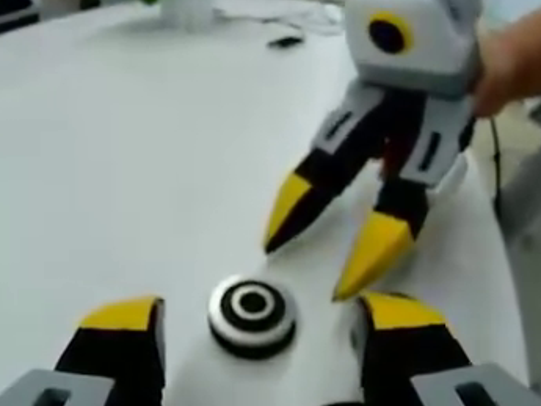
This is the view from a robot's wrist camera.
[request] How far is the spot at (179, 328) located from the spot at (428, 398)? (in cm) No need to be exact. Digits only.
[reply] 13
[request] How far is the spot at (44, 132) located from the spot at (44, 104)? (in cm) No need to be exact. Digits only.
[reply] 9
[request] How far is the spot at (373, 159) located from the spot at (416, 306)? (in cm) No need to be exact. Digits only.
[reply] 14
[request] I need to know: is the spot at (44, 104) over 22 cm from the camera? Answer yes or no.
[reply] Yes
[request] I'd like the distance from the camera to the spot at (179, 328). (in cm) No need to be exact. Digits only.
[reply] 16
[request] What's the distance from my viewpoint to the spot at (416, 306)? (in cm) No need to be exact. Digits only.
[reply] 10
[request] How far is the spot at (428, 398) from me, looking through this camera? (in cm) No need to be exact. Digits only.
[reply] 6
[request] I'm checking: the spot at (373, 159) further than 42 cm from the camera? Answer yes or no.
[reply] No
